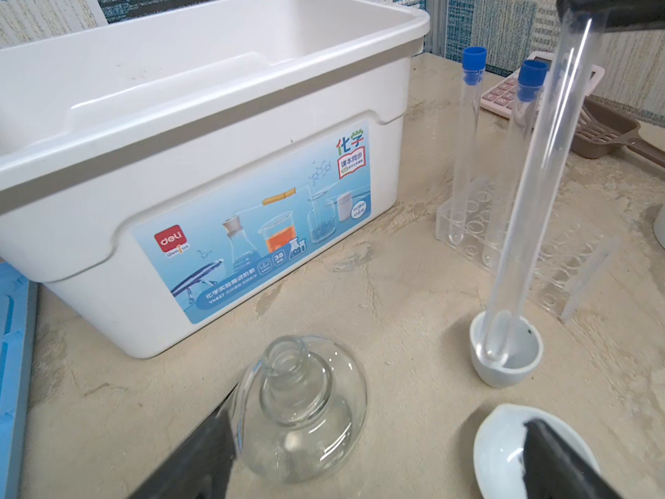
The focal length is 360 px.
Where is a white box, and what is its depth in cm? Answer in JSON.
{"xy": [58, 143], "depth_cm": 16.1}
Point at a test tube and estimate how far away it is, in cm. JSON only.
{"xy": [582, 28], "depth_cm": 12.8}
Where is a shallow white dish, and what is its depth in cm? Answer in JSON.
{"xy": [500, 436], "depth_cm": 21.0}
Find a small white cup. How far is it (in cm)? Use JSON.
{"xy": [525, 347], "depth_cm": 24.0}
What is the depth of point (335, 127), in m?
0.270
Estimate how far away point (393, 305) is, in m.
0.302
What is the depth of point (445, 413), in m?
0.238
